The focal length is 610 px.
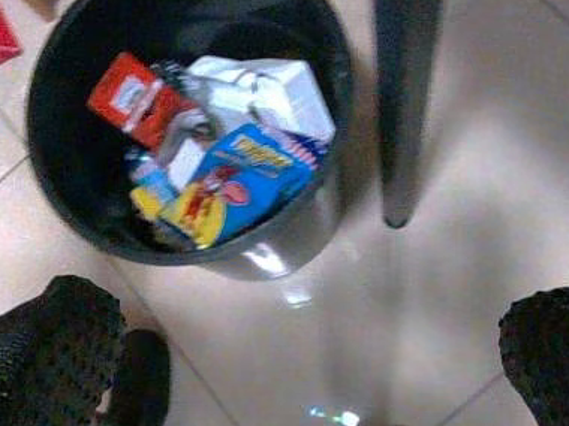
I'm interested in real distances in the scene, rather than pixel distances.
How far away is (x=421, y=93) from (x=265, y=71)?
0.710ft

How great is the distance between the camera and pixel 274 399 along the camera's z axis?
24.37 inches

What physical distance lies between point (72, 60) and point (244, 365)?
344 millimetres

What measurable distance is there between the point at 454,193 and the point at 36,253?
47.4cm

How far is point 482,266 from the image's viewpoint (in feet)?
1.99

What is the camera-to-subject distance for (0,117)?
0.75 m

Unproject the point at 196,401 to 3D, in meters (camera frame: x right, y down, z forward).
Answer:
(-0.094, 0.204, 0.635)

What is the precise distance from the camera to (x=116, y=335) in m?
0.10

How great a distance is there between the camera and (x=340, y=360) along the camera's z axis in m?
0.62

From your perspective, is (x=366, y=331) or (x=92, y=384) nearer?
(x=92, y=384)

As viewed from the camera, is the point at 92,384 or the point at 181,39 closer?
the point at 92,384

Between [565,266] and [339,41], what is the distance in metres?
0.32

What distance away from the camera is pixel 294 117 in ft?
1.79

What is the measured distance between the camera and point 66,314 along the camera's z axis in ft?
0.27

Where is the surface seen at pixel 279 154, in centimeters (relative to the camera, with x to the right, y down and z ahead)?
(-0.5, -5.0, 52.8)

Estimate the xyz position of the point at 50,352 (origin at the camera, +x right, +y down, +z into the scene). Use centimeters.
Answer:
(-3.0, 1.8, 7.6)

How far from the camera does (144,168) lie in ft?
1.87

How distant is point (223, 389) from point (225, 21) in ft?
1.22

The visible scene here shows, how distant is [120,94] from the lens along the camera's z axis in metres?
0.52

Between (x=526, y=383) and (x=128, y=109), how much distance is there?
1.582 ft

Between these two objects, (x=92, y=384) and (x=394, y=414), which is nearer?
(x=92, y=384)
